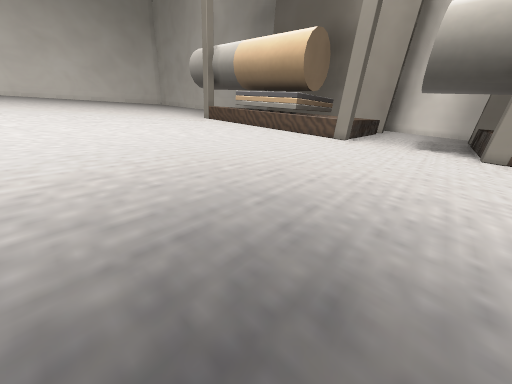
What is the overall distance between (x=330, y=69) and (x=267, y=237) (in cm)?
157.8

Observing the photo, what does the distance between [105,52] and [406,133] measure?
3.90 m

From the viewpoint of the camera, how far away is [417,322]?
0.11 metres

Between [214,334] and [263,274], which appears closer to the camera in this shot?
[214,334]

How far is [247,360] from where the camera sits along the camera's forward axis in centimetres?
8.9

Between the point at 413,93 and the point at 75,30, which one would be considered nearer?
the point at 413,93

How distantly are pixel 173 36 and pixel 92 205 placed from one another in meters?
3.75

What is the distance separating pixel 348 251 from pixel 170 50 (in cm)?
393.8

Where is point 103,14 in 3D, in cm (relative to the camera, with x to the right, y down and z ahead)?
(-209.2, -243.5, 278.6)

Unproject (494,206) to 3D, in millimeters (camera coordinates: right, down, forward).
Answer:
(326, 20, 278)

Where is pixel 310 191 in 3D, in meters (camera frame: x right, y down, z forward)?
(0.075, -0.001, 0.279)

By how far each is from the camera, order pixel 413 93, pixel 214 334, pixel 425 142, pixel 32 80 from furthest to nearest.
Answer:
1. pixel 32 80
2. pixel 413 93
3. pixel 425 142
4. pixel 214 334

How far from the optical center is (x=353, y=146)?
69.0 cm

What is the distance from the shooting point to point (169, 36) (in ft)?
9.98

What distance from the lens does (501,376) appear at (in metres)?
0.09

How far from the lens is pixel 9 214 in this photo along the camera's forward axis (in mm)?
177

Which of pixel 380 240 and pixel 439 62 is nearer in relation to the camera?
pixel 380 240

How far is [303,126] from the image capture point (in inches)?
36.33

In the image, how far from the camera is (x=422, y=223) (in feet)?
0.71

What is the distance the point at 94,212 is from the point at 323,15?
1.75 meters

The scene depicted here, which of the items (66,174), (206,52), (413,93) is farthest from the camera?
(413,93)

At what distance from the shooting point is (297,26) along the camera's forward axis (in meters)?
1.46

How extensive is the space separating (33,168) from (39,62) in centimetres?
359.8
